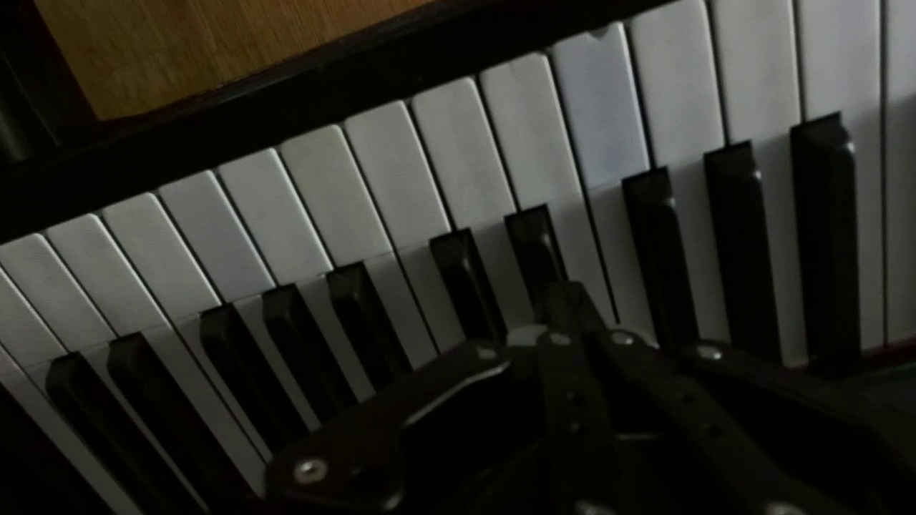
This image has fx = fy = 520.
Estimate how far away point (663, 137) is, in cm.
16.8
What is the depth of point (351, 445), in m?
0.091
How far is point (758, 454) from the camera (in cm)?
8.1
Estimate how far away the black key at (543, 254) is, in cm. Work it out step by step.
True size ≈ 1.4 cm
Opposite edges: (517, 262), (558, 251)
Size in pixels = √((558 − 517)² + (262 − 251)²) = 42 px
Depth = focal length × true size / size in pixels = 520 × 1.4 / 42 = 17.3 cm
